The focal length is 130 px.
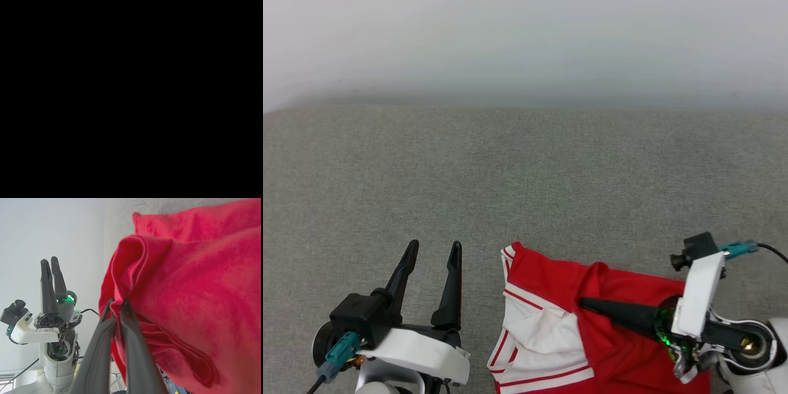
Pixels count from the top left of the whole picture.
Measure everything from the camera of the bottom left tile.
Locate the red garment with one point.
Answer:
(201, 279)

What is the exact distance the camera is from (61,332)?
0.694ft

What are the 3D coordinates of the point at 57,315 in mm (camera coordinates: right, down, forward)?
(-120, 31, 206)

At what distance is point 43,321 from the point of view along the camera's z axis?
20.6 centimetres

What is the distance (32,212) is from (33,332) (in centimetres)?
58.9

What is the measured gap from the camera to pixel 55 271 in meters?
0.235

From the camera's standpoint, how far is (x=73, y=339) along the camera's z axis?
0.267m

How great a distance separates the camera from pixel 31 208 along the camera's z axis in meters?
0.503

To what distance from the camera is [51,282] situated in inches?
7.83

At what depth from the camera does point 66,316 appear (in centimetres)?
22.8

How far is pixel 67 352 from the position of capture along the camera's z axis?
0.258 meters

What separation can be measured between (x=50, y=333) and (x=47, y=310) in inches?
1.40

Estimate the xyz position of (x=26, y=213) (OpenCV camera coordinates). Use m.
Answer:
(-0.439, -0.351, 0.500)

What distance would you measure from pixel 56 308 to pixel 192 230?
22.3 cm
